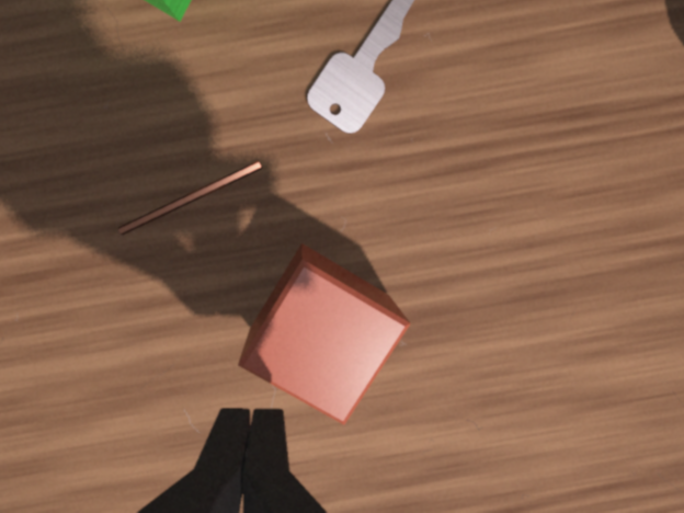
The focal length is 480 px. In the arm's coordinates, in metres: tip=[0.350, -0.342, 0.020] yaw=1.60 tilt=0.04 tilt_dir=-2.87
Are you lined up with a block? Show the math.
Block: pixel (322, 334)
Spot straight below the gripper: (264, 361)
Error right in the picture: about 0.020 m
Error up in the picture: about 0.023 m
Picture right, in the arm's axes = (cos(yaw), sin(yaw)) = (cos(1.60), sin(1.60)) = (-0.029, 1.000)
Picture up, in the arm's axes = (-sin(yaw), cos(yaw)) = (-1.000, -0.029)
Move = error right * picture right + error up * picture up = 0.020 * (-0.029, 1.000) + 0.023 * (-1.000, -0.029) = (-0.024, 0.019) m
Goal = tip + move = (0.350, -0.342) + (-0.024, 0.019) = (0.326, -0.323) m
Length of the move = sqrt((-0.024)^2 + 0.019^2) = 0.031 m
Lined up (within 0.02 m)? 0.031 >= 0.02, so no
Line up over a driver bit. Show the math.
Driver bit: pixel (190, 197)
Spot straight below the gripper: (264, 361)
Error right in the picture: about -0.026 m
Error up in the picture: about 0.060 m
Picture right, in the arm's axes = (cos(yaw), sin(yaw)) = (cos(1.60), sin(1.60)) = (-0.029, 1.000)
Picture up, in the arm's axes = (-sin(yaw), cos(yaw)) = (-1.000, -0.029)
Move = error right * picture right + error up * picture up = -0.026 * (-0.029, 1.000) + 0.060 * (-1.000, -0.029) = (-0.059, -0.028) m
Goal = tip + move = (0.350, -0.342) + (-0.059, -0.028) = (0.291, -0.370) m
Length of the move = sqrt((-0.059)^2 + (-0.028)^2) = 0.065 m
Lined up to begin with (within 0.02 m)? 0.065 >= 0.02, so no
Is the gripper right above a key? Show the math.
Key: pixel (357, 73)
Spot straight below the gripper: (264, 361)
Error right in the picture: about 0.030 m
Error up in the picture: about 0.102 m
Picture right, in the arm's axes = (cos(yaw), sin(yaw)) = (cos(1.60), sin(1.60)) = (-0.029, 1.000)
Picture up, in the arm's axes = (-sin(yaw), cos(yaw)) = (-1.000, -0.029)
Move = error right * picture right + error up * picture up = 0.030 * (-0.029, 1.000) + 0.102 * (-1.000, -0.029) = (-0.103, 0.027) m
Goal = tip + move = (0.350, -0.342) + (-0.103, 0.027) = (0.247, -0.315) m
Length of the move = sqrt((-0.103)^2 + 0.027^2) = 0.106 m
Lined up (within 0.02 m)? 0.106 >= 0.02, so no
